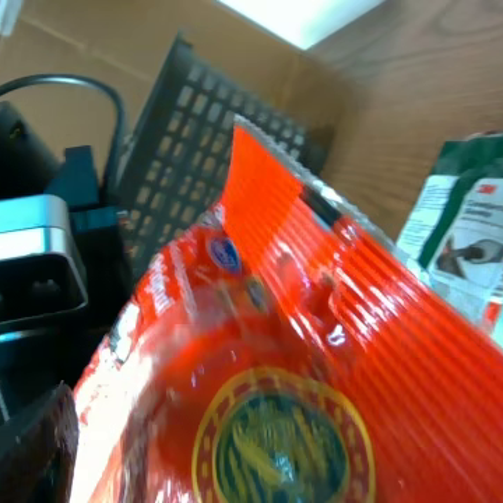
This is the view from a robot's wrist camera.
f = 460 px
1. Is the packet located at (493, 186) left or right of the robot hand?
right
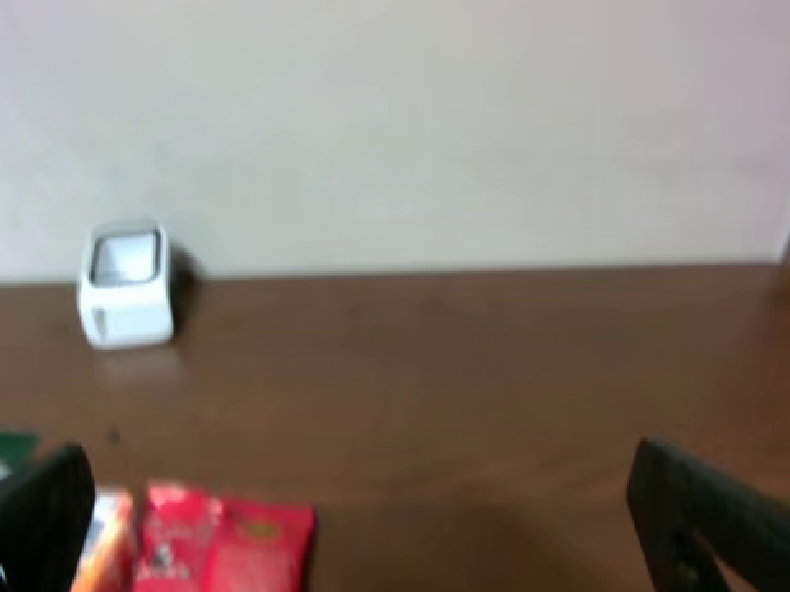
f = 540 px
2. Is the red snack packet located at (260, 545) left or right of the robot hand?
left
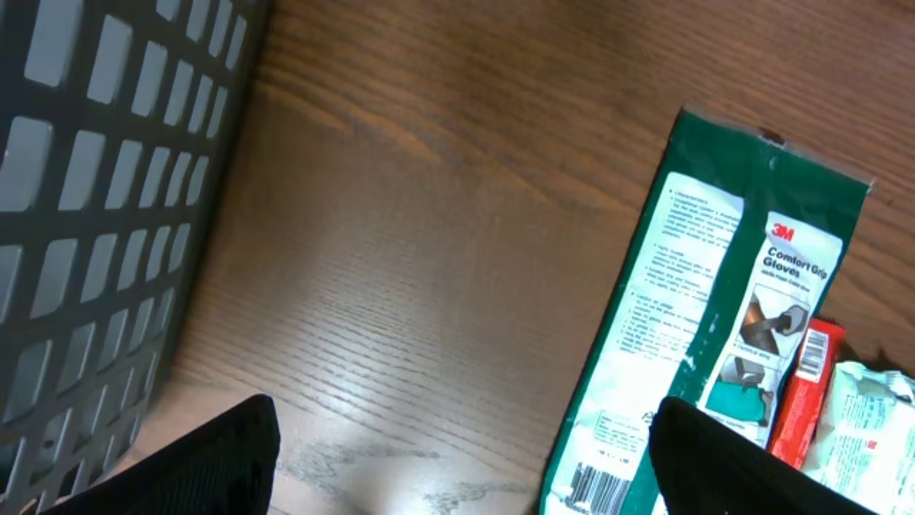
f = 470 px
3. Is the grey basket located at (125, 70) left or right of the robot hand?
left
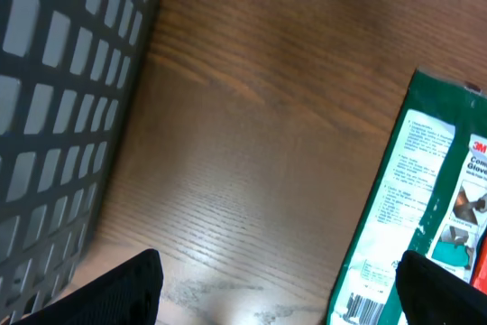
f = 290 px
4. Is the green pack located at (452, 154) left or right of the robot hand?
right
